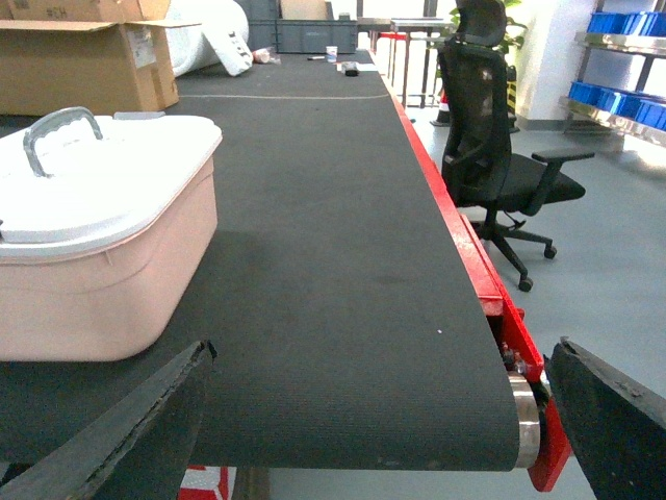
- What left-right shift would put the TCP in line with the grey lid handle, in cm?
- Relative to the jaws, the side-to-side position of the grey lid handle is 28.5 centimeters left.
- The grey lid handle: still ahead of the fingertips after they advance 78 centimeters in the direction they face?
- No
